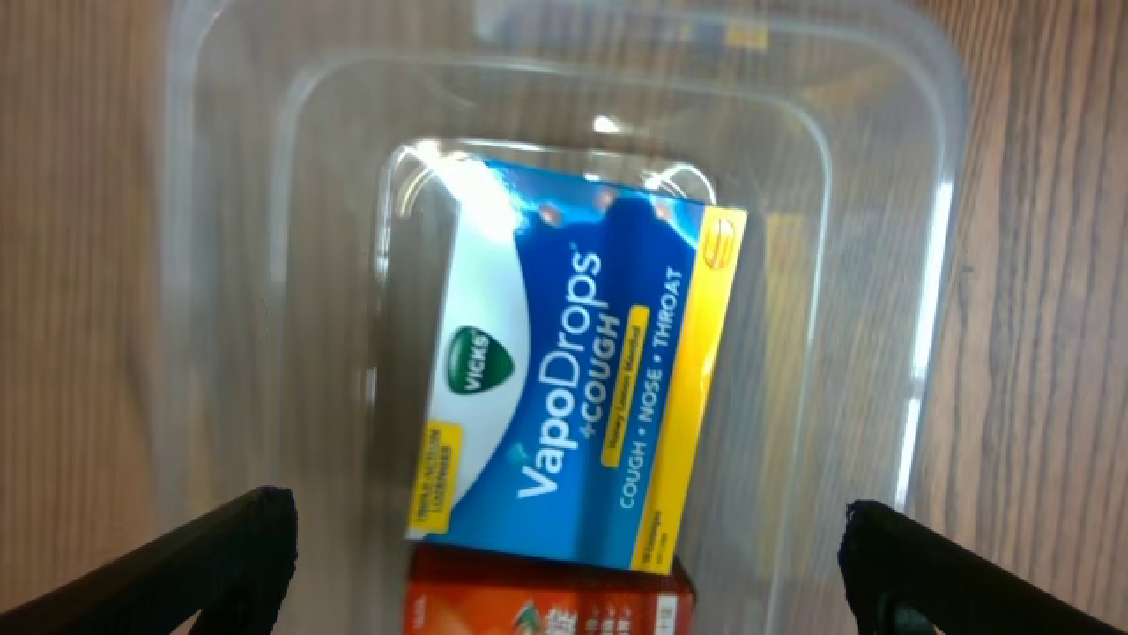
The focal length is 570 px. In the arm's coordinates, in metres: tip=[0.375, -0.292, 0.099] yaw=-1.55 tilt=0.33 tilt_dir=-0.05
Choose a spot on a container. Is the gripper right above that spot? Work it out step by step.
Container: pixel (772, 108)
Spot straight below the gripper: (556, 404)
Error right in the picture ≈ 0.073 m
Error up in the picture ≈ 0.093 m
Picture right, in the arm's axes = (cos(yaw), sin(yaw)) = (cos(-1.55), sin(-1.55)) = (0.021, -1.000)
Picture up, in the arm's axes = (-sin(yaw), cos(yaw)) = (1.000, 0.021)
Move = error right × picture right + error up × picture up = 0.073 × (0.021, -1.000) + 0.093 × (1.000, 0.021) = (0.095, -0.071) m
Target = tip + move = (0.375, -0.292) + (0.095, -0.071) = (0.470, -0.363) m
Length of the move = √(0.095² + (-0.071)²) = 0.119 m
Lined up (within 0.02 m)? 0.119 ≥ 0.02, so no
